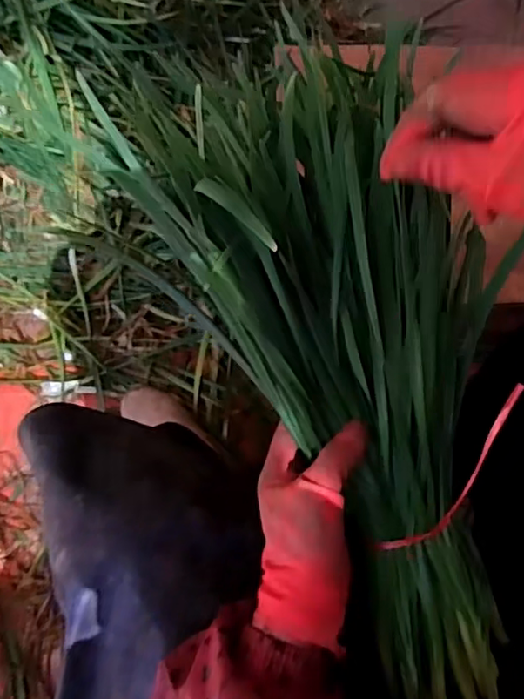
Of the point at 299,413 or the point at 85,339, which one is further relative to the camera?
the point at 85,339

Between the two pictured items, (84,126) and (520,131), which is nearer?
(520,131)

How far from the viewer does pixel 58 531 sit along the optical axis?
0.443 metres

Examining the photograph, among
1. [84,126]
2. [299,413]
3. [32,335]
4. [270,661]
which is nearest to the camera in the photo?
[270,661]

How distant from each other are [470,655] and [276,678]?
15.0cm

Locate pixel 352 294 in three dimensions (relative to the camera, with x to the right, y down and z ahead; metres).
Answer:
(0.062, -0.037, 0.389)

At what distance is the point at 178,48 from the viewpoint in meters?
0.831

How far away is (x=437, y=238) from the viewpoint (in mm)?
420

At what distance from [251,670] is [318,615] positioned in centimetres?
4.7

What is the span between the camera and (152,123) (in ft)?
2.835

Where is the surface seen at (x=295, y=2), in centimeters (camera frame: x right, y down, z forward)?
(6.0, -59.7, 97.3)

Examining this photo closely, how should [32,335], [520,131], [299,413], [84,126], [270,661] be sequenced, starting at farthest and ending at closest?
[32,335]
[84,126]
[299,413]
[270,661]
[520,131]

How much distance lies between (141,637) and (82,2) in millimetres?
734

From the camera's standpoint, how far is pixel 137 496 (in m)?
0.438

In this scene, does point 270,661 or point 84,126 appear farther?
point 84,126

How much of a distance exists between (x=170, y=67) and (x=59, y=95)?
153 millimetres

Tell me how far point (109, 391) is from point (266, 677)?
60.0 centimetres

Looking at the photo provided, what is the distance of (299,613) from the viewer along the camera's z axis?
364mm

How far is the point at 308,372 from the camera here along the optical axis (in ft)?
1.297

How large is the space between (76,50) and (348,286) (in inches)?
23.81

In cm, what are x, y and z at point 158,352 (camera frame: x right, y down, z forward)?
(-14.6, 0.2, 90.5)

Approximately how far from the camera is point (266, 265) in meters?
0.374

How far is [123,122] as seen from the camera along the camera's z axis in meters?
0.851
